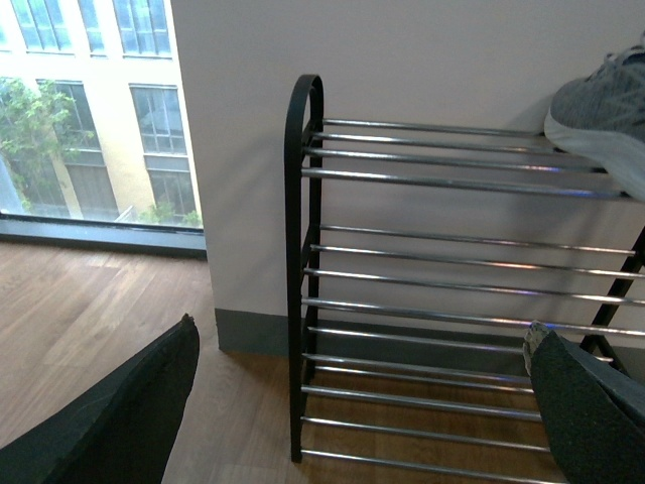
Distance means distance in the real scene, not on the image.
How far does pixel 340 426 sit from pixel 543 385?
0.614 meters

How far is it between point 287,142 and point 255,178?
0.247 meters

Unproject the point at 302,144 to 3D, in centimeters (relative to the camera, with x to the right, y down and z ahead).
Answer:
(-1.9, -9.7, 37.7)

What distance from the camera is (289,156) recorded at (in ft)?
1.197

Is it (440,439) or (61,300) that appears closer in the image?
(440,439)

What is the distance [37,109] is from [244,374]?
90.2 centimetres

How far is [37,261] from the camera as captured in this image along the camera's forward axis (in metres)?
1.125

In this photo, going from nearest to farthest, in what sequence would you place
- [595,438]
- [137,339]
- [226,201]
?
[595,438] < [226,201] < [137,339]

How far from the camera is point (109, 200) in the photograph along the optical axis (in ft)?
3.890

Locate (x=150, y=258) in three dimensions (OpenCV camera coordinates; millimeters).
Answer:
(-488, 28, 1136)

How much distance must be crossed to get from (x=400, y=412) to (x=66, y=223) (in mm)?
1137

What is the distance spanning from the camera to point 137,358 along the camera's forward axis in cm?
7.9

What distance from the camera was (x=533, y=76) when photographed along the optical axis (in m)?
0.486

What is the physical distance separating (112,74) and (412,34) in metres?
0.807

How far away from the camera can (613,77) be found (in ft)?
1.248

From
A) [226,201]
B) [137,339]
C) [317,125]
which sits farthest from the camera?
[137,339]

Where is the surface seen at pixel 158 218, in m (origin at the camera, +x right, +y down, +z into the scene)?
(-0.490, -0.090, 1.197)

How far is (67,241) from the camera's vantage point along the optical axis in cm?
116.9

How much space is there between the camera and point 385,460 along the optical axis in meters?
0.614

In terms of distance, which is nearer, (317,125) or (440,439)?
(317,125)

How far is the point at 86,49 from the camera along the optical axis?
37.07 inches

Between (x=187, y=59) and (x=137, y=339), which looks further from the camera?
(x=137, y=339)

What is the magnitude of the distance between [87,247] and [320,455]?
0.947 meters
